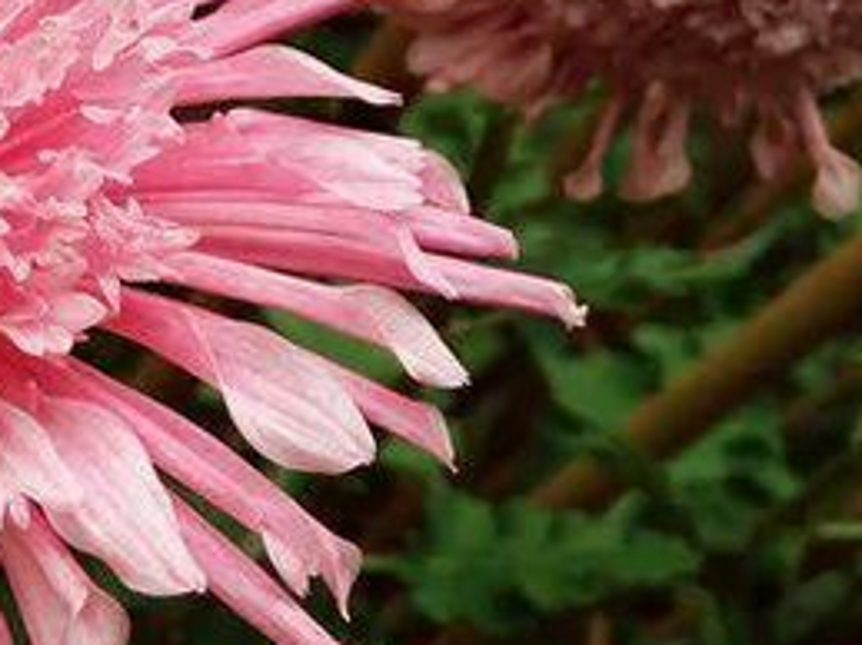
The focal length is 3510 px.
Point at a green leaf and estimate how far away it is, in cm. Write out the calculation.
Position in the image: (530, 560)
Edges: (394, 566), (697, 556)
Size in pixels = √((697 − 394)² + (566 − 556)²) = 303 px
True size ≈ 5.1 cm
Depth = focal length × true size / size in pixels = 3510 × 5.1 / 303 = 59.1 cm
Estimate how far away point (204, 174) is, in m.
0.458
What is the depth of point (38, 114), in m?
0.451
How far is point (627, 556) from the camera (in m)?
0.581
